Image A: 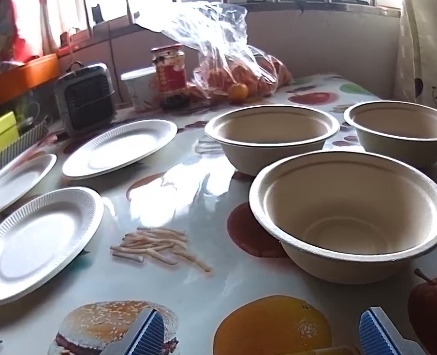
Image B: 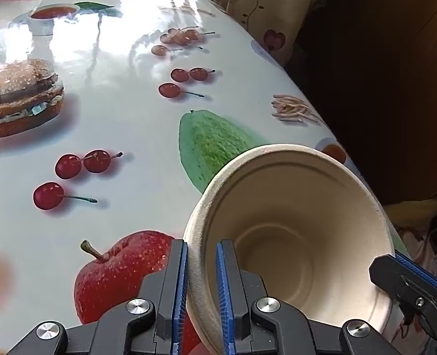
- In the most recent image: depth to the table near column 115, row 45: 25.2 cm
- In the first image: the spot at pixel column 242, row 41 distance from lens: 61.3 cm
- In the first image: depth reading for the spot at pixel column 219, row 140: 26.2 cm
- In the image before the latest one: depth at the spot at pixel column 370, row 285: 15.7 cm
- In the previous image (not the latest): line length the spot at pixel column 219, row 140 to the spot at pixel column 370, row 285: 17.1 cm
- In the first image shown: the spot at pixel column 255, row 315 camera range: 15.5 cm
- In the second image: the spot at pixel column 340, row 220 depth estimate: 17.7 cm
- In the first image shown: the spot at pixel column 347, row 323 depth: 13.8 cm
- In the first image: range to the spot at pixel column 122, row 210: 28.2 cm
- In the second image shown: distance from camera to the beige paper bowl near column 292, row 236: 18.8 cm
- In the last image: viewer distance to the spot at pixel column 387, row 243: 15.8 cm
